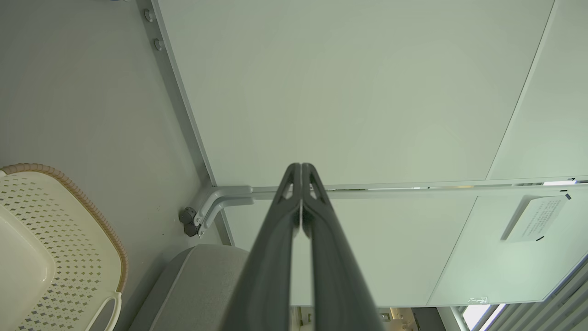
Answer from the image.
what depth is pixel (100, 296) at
387 millimetres

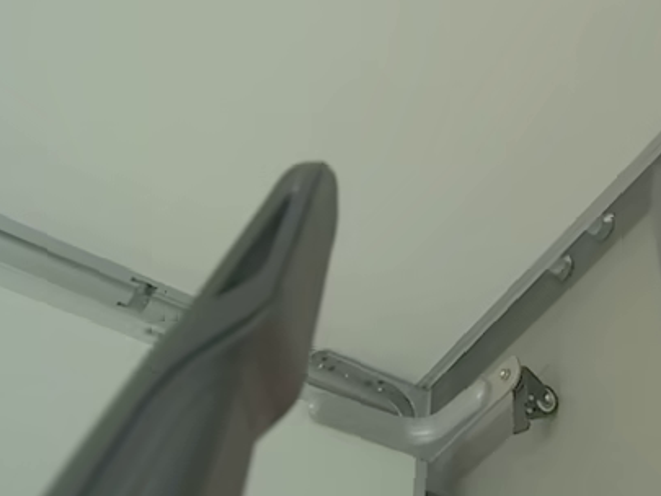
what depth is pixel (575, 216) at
962 millimetres

